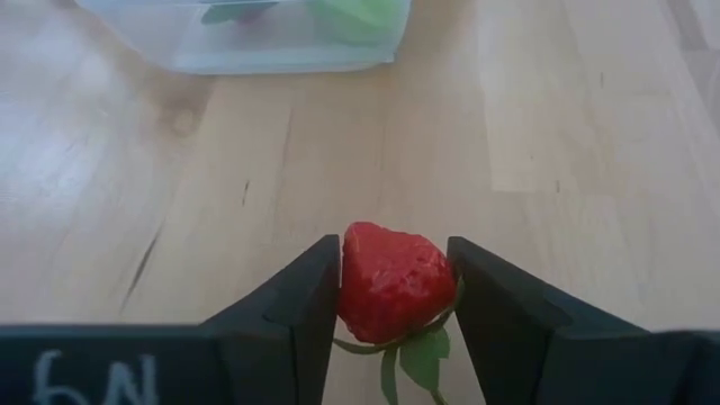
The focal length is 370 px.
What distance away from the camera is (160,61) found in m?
0.197

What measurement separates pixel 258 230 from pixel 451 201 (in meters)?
0.085

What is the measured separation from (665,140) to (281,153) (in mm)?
175

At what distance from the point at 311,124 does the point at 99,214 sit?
111 mm

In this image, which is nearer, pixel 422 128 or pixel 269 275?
pixel 269 275

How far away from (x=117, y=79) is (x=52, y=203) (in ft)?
0.284

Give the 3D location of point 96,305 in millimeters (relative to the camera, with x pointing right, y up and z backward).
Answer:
(-110, -44, -152)

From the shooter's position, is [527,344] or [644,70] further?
[644,70]

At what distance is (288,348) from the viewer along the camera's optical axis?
63 millimetres

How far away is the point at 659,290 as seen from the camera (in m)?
0.131

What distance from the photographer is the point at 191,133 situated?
0.194 metres

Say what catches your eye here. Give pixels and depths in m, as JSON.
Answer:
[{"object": "tupperware", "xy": [170, 46], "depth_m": 0.188}, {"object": "strawberry", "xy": [390, 282], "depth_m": 0.093}]

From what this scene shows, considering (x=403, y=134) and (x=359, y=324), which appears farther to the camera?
(x=403, y=134)

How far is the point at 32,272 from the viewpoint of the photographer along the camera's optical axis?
16.3cm

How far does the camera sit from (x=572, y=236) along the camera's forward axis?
14.4 cm

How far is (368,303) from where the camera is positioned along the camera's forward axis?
9.3cm

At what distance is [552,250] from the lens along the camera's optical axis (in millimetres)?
143

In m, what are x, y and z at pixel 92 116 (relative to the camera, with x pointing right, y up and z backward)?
(-0.153, 0.048, -0.209)
